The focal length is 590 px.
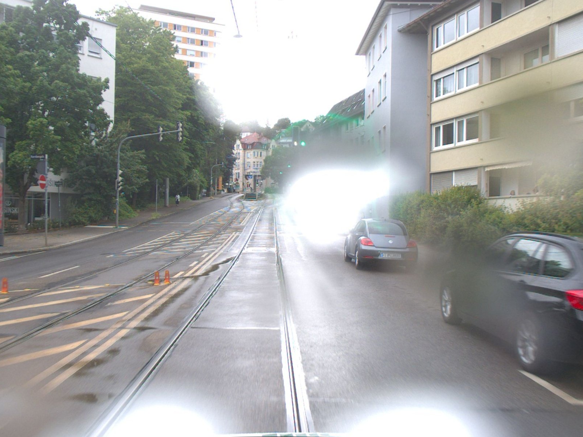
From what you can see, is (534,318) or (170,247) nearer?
(534,318)

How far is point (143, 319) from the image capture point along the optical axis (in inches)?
340

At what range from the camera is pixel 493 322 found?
25.2 feet

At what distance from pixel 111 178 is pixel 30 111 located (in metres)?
8.30

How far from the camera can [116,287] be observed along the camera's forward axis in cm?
1250

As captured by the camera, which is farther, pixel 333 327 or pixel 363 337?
pixel 333 327

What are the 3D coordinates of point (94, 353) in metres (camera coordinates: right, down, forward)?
(-2.21, 1.44, 6.56)

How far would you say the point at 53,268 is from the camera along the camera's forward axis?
55.1 ft

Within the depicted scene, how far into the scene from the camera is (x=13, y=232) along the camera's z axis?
3528 cm

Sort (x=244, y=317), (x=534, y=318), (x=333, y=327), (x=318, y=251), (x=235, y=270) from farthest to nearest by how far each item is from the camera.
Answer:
(x=318, y=251)
(x=235, y=270)
(x=244, y=317)
(x=333, y=327)
(x=534, y=318)

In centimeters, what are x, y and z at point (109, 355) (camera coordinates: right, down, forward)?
(-203, 145, 652)

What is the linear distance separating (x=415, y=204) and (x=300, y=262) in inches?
488

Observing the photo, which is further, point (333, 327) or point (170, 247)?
point (170, 247)

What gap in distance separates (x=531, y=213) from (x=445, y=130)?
783 inches

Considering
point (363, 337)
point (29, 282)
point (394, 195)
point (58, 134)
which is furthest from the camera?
point (58, 134)

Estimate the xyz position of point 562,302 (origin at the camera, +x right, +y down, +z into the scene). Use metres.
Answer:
(2.64, 0.78, 5.79)

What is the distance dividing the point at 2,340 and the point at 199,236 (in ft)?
78.4

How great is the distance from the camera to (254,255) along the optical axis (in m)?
21.0

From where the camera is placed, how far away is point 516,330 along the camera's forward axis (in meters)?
6.87

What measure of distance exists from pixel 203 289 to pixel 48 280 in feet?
13.4

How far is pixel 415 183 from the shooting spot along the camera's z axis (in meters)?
37.0

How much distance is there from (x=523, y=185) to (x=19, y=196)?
33.0 metres

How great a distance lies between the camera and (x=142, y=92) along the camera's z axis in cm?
5234
